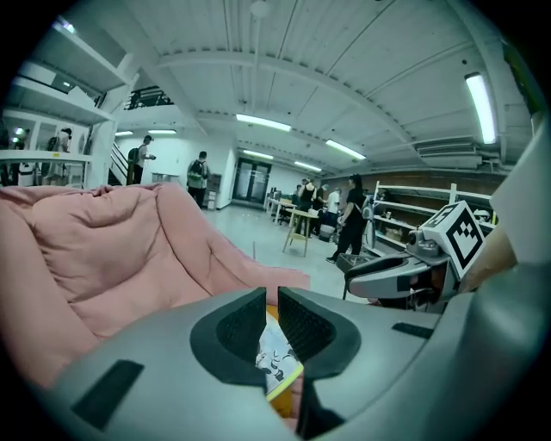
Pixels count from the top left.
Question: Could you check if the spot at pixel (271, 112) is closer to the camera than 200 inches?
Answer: yes

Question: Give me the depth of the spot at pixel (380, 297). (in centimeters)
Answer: roughly 11.3 centimeters

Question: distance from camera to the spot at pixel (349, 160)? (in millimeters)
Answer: roughly 4200 millimeters

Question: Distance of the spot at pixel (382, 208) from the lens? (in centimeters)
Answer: roughly 314.8 centimeters

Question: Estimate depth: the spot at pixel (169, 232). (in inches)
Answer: roughly 14.8 inches

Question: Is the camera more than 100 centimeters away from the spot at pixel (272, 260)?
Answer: yes

